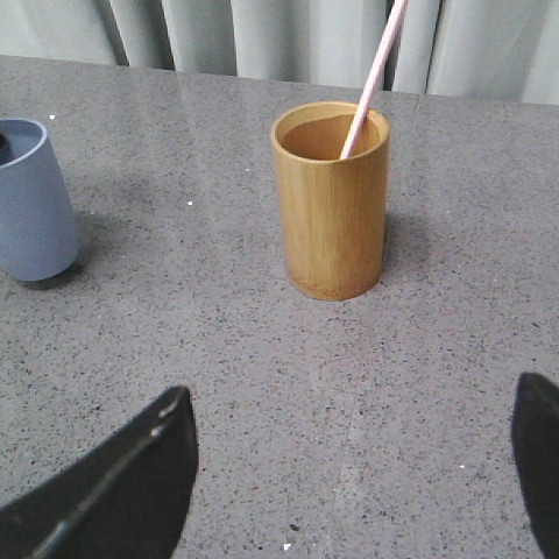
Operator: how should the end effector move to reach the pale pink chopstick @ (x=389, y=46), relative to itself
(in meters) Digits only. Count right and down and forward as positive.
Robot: +0.021, -0.074, +0.327
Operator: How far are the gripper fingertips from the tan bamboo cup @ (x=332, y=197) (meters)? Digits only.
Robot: 0.268
